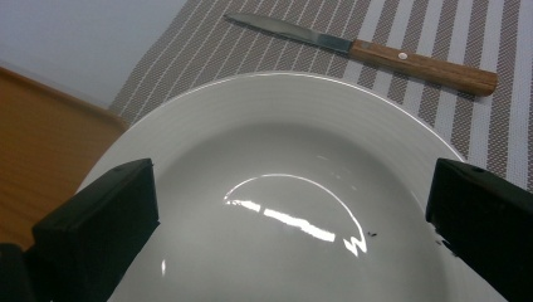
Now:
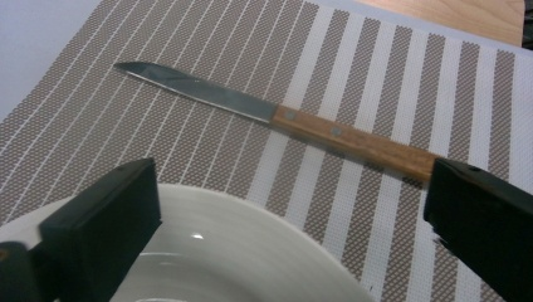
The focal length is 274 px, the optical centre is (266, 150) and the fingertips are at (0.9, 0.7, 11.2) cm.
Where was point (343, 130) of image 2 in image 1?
[408, 55]
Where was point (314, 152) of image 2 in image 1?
[384, 75]
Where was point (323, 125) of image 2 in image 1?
[392, 51]
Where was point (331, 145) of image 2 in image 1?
[397, 68]
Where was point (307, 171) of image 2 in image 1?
[379, 88]
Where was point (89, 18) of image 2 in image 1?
out of view
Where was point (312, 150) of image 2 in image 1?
[382, 73]
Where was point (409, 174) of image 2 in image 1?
[464, 86]
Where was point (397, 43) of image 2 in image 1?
out of view
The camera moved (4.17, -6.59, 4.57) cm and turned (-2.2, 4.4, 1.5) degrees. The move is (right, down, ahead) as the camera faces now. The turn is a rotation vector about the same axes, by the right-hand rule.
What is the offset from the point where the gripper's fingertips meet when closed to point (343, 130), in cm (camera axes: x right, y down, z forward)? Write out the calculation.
In image 1: (408, 55)
Lens distortion: small
Corrected for the turn = (408, 55) rotated by (2.2, -4.4, -1.5) degrees = (381, 43)
Shift in y = 43 - 130 = -87 px
Pixels from centre = 43 - 150 = -107 px
Depth = (focal length · move down - pixels from centre · move ahead) / shift = (274 · (-6.59) - (-107) · 4.57) / (-87) = (-1805.66 - (-488.99)) / (-87) = -1316.67 / (-87) = 15.1 cm
Right of the camera = (x - centre x) · depth / focal length = (343 - 266) · 15.1 / 274 = 4.2 cm
Down from the camera = (y - centre y) · depth / focal length = (130 - 150) · 15.1 / 274 = -1.1 cm
From the fingertips = (right, down, depth) - fingertips = (4.2, -1.1, 15.1) - (0.9, 0.7, 11.2) = (3.3, -1.8, 3.9) cm
If I closed now, would that point be between the fingertips? no
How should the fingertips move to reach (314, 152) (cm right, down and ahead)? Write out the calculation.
In image 1: (384, 75)
Lens distortion: small
Corrected for the turn = (384, 75) rotated by (2.2, -4.4, -1.5) degrees = (359, 63)
Shift in y = 63 - 152 = -89 px
Pixels from centre = 63 - 150 = -87 px
Depth = (focal length · move down - pixels from centre · move ahead) / shift = (274 · (-6.59) - (-87) · 4.57) / (-89) = (-1805.66 - (-397.59)) / (-89) = -1408.07 / (-89) = 15.8 cm
Right of the camera = (x - centre x) · depth / focal length = (314 - 266) · 15.8 / 274 = 2.8 cm
Down from the camera = (y - centre y) · depth / focal length = (152 - 150) · 15.8 / 274 = 0.1 cm
From the fingertips = (right, down, depth) - fingertips = (2.8, 0.1, 15.8) - (0.9, 0.7, 11.2) = (1.9, -0.6, 4.6) cm
If I closed now, would that point be between the fingertips? no
